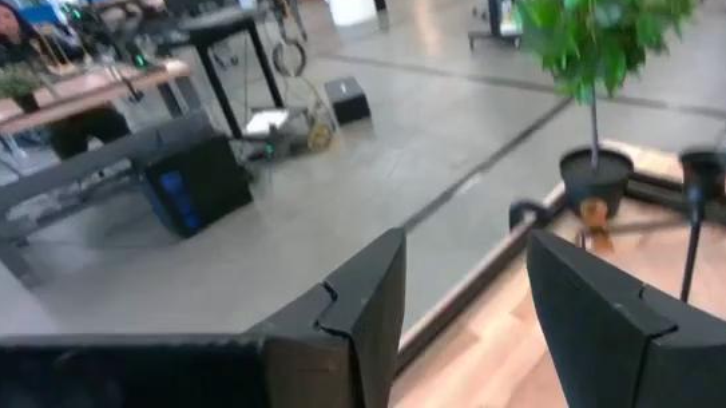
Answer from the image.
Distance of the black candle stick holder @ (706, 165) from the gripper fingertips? 9 inches
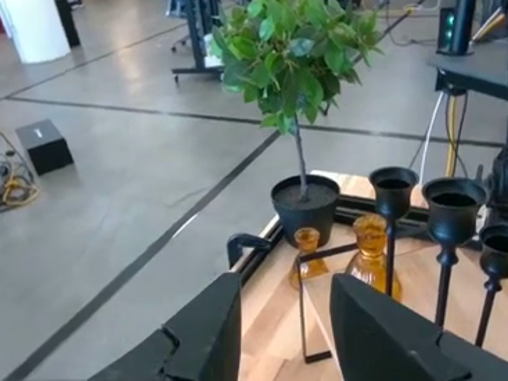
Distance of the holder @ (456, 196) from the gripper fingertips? 7 inches
